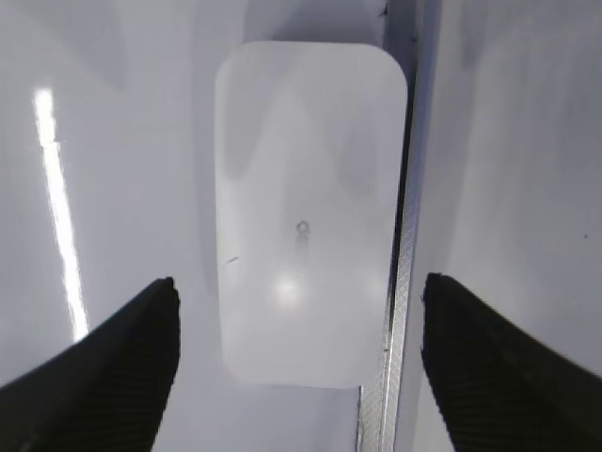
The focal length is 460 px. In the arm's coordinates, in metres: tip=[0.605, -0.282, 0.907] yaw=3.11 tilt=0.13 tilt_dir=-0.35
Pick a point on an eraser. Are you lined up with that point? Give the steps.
Eraser: pixel (307, 211)
Going straight down, the gripper lands at: (312, 229)
Offset right in the picture: about -0.002 m
Offset up in the picture: about 0.007 m
Picture right, in the arm's axes = (cos(yaw), sin(yaw)) = (cos(3.11), sin(3.11)) = (-1.000, 0.032)
Picture up, in the arm's axes = (-sin(yaw), cos(yaw)) = (-0.032, -1.000)
Move = offset right * picture right + offset up * picture up = -0.002 * (-1.000, 0.032) + 0.007 * (-0.032, -1.000) = (0.002, -0.007) m
Target = tip + move = (0.605, -0.282) + (0.002, -0.007) = (0.607, -0.289) m
Length of the move = sqrt(0.002^2 + (-0.007)^2) = 0.007 m
Lined up (within 0.02 m)? 0.007 < 0.02, so yes
